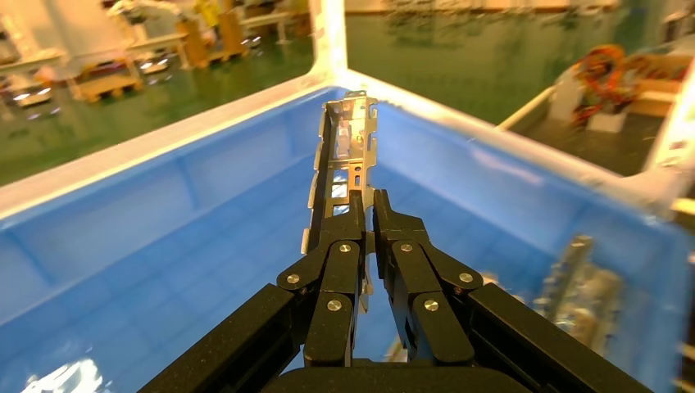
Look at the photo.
For the spot at <286, 303> and the spot at <467, 92>, which is farther from the camera?

The spot at <467, 92>

For the spot at <56, 114> and the spot at <175, 19>, which is farther from the camera?

The spot at <175, 19>

For the spot at <459, 191> and the spot at <204, 99>, which is farther from the camera?

The spot at <204, 99>

Based on this photo, what's the distance between the spot at <467, 92> and the spot at <286, 303> in m?

3.82 meters

Is the separation between the spot at <388, 170> and the camera under 0.3 meters? (yes/no)

No

Any idea how far the spot at <459, 191> is from the spot at <175, 19> in m?

4.92 meters

